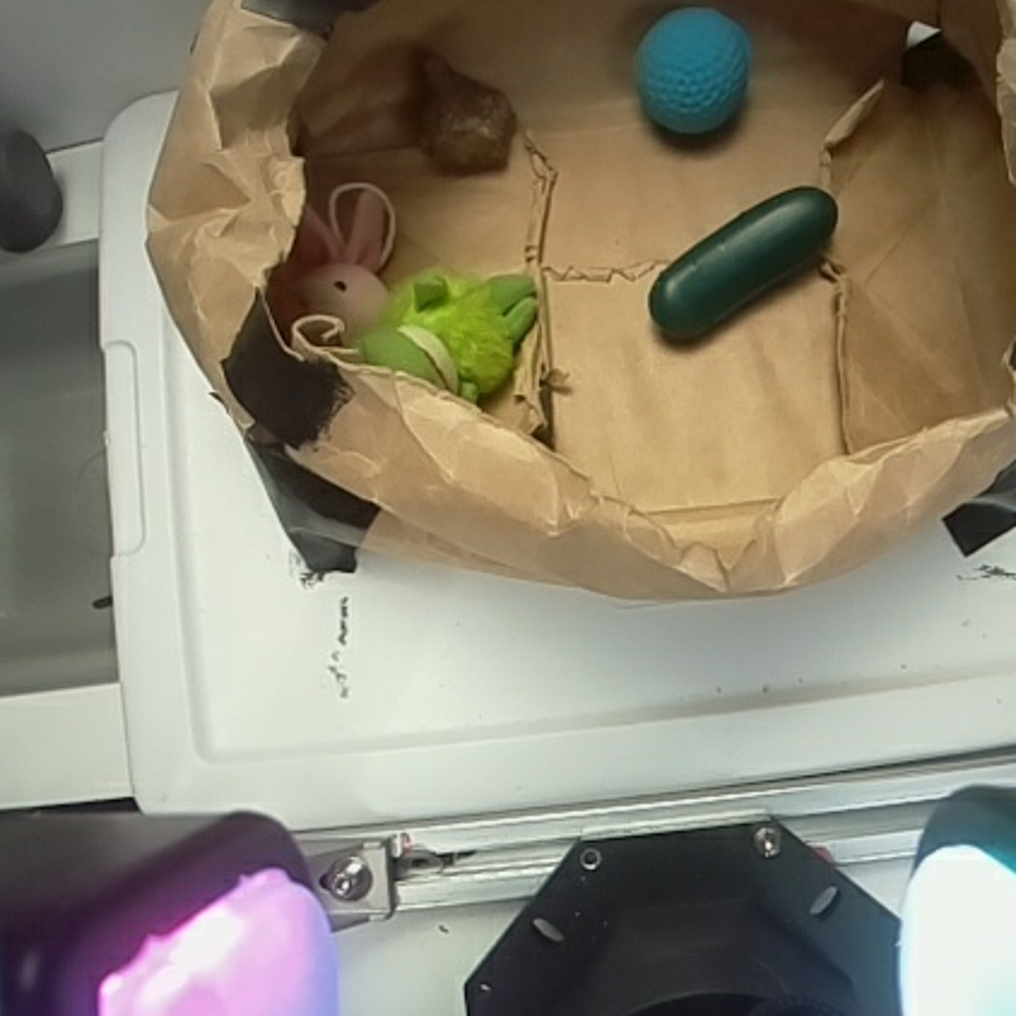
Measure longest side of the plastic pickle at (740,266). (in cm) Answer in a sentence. The estimate for the length of the plastic pickle at (740,266) is 7.4 centimetres.
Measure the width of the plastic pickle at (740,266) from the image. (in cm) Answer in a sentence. The true width of the plastic pickle at (740,266) is 2.8 centimetres.
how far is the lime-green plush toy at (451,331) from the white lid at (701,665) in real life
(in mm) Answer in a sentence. The estimated distance from the lime-green plush toy at (451,331) to the white lid at (701,665) is 140 millimetres.
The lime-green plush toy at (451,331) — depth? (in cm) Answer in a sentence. From where the picture was taken, the lime-green plush toy at (451,331) is about 25.5 centimetres away.
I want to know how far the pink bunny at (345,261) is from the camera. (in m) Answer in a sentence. From the viewpoint of this photo, the pink bunny at (345,261) is 0.281 metres away.
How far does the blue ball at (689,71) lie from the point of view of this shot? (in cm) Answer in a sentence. The depth of the blue ball at (689,71) is 26.8 centimetres.
